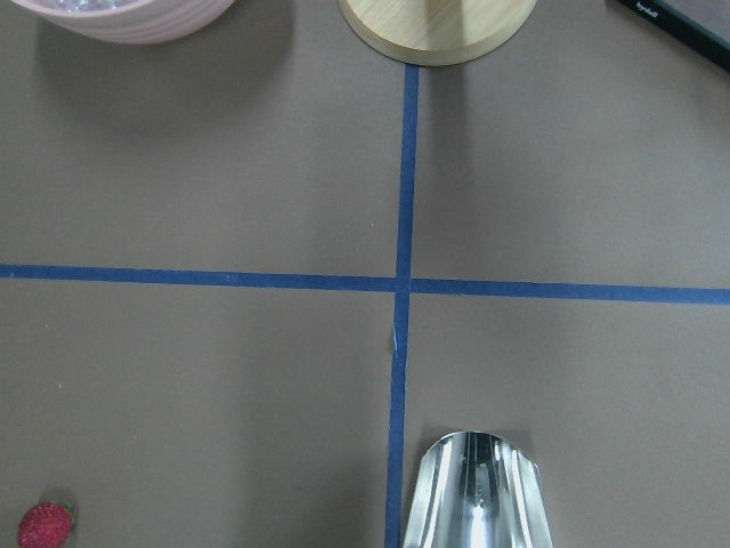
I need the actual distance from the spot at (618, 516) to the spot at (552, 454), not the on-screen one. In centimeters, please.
5.4 centimeters or so.
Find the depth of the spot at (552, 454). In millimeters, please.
Close to 338 millimeters.
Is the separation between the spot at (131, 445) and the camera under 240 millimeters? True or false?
false
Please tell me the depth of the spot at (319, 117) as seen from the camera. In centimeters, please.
About 37.8 centimeters from the camera.
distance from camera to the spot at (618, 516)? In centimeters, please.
Depth: 33.0 centimeters.
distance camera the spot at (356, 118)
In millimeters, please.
The spot at (356, 118) sits about 375 millimeters away.
